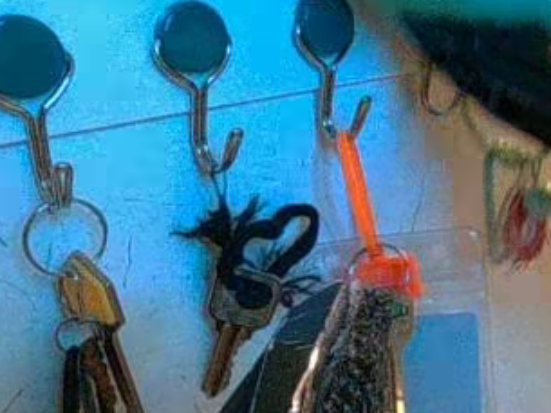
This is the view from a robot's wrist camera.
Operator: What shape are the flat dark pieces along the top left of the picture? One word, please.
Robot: Round
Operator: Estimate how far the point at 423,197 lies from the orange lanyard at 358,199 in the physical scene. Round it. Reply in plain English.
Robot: ~3 centimetres
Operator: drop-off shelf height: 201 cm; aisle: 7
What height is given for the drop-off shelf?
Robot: 201 cm
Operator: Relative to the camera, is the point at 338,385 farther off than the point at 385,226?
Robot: No
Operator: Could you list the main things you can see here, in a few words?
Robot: Metal hooks, keys, key rings, orange strap
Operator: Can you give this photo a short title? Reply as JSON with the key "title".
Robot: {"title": "Hanging in a Row"}
